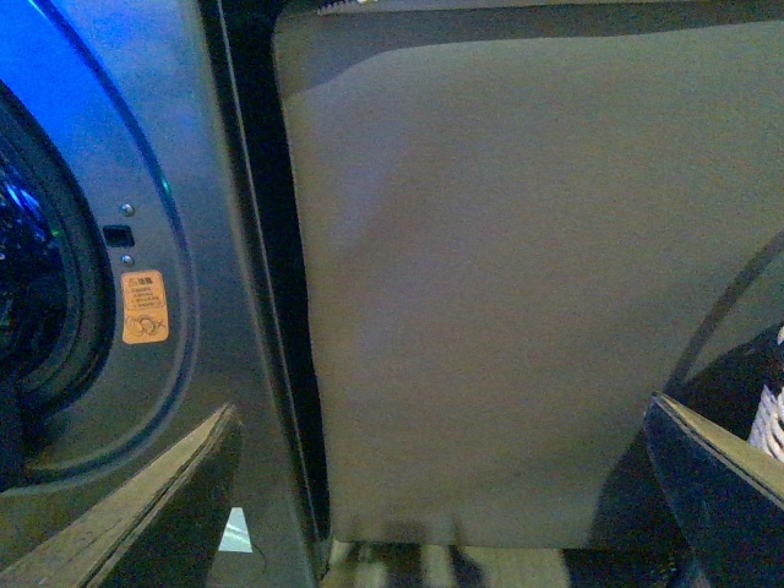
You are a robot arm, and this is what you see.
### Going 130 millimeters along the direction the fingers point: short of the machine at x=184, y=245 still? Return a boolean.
true

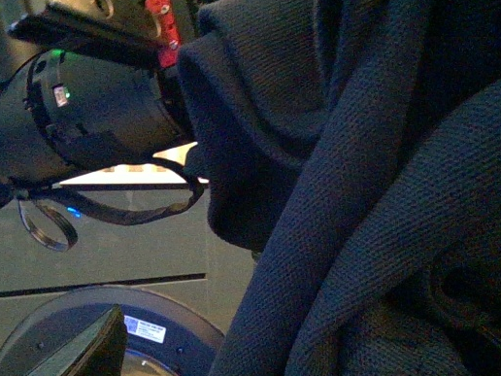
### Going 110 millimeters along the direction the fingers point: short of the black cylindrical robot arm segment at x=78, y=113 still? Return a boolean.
false

